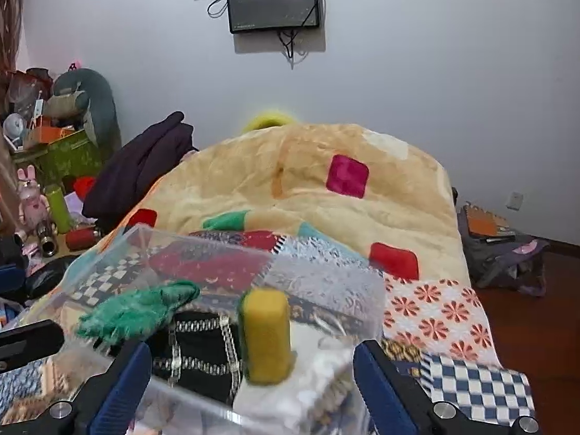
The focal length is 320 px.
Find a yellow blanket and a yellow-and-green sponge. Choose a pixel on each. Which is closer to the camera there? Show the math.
Yellow blanket: at (311, 190), depth ≈ 63.8 cm
Yellow-and-green sponge: at (264, 341), depth ≈ 19.8 cm
Comparison: 19.8 < 63.8
Closer to the camera: yellow-and-green sponge
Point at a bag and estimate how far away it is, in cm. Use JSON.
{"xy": [498, 242], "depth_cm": 100.8}
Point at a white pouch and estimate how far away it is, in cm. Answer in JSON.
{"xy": [301, 387], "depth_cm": 19.7}
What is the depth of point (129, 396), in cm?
9.0
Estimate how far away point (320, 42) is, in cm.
112.2
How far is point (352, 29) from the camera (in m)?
1.043
